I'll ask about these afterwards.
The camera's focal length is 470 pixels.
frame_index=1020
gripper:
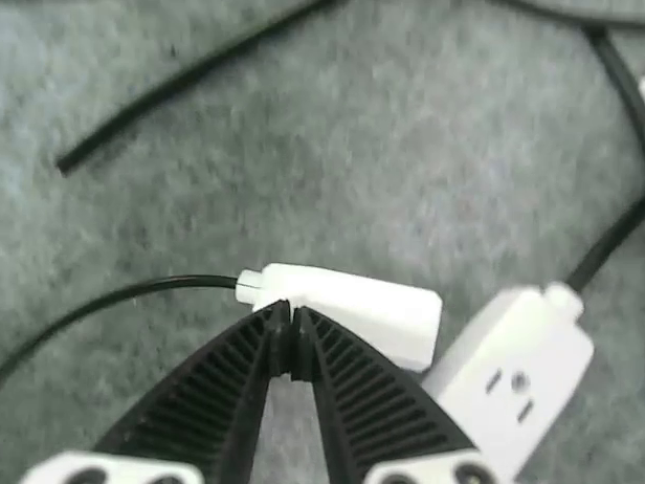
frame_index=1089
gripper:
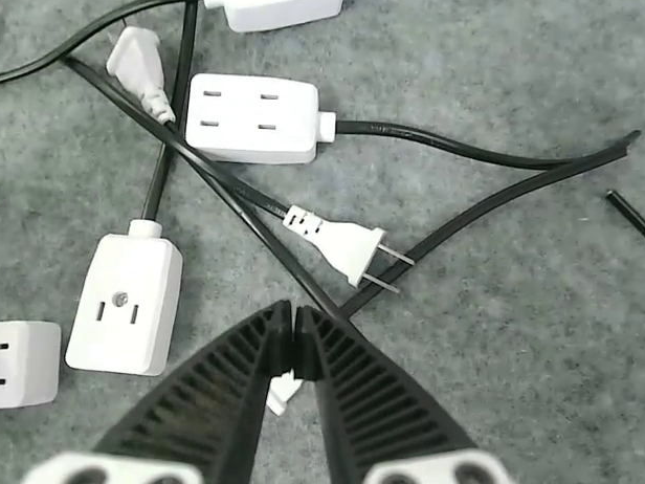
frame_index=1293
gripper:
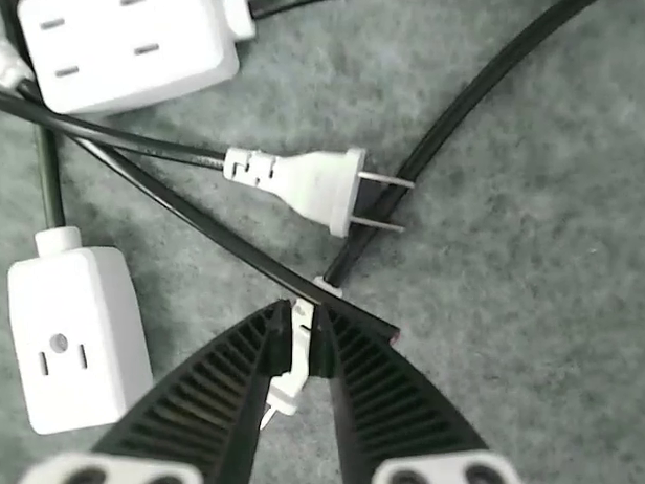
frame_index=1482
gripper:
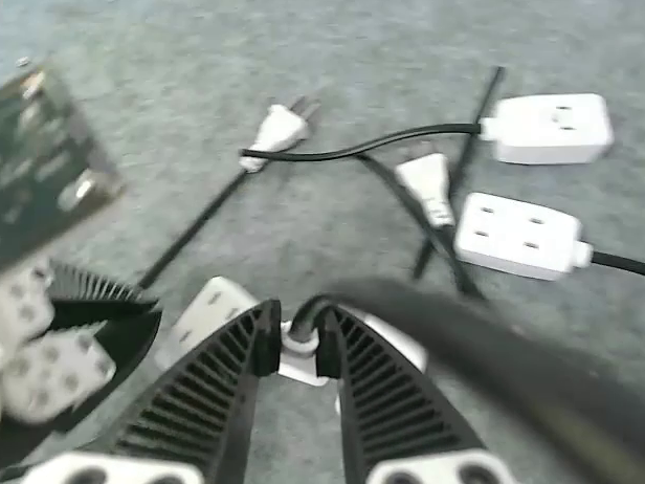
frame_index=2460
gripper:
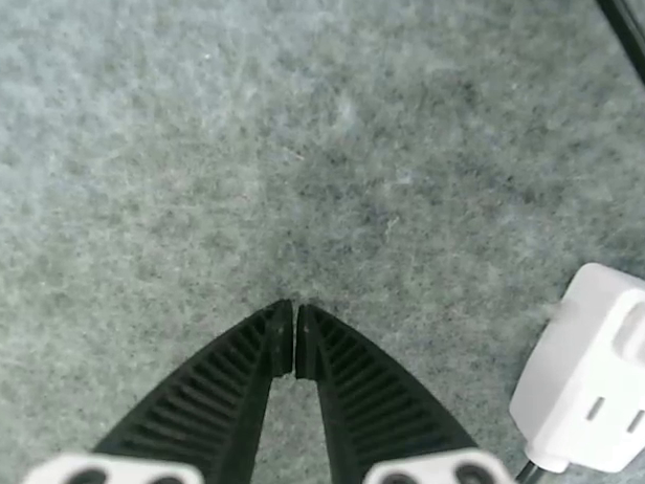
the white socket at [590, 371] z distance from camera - 113 mm.
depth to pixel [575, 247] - 124 mm.
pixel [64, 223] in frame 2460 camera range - 118 mm.
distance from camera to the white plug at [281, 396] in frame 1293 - 134 mm.
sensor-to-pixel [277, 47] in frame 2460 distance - 108 mm.
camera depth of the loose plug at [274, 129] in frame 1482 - 265 mm.
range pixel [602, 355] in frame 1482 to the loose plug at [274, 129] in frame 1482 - 196 mm.
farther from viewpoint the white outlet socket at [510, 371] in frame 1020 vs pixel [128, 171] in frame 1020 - Pixel [128, 171] in frame 1020.
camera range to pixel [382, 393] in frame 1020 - 95 mm.
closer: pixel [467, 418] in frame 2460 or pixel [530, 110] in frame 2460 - Pixel [530, 110] in frame 2460.
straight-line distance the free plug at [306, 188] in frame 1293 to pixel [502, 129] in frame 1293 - 57 mm.
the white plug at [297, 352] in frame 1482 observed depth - 127 mm.
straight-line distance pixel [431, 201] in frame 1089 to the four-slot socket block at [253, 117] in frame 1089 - 79 mm.
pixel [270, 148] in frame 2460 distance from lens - 114 mm.
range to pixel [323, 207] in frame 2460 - 119 mm.
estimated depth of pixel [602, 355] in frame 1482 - 204 mm.
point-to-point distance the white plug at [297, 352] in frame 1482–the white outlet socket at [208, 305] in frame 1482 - 105 mm.
